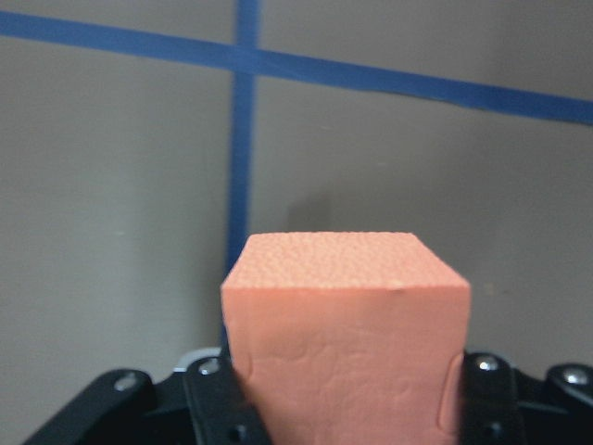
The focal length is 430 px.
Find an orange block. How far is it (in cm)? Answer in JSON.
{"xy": [346, 324], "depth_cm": 10.2}
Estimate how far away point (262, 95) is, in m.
0.181
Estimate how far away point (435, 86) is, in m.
0.175
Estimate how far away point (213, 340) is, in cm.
20.5
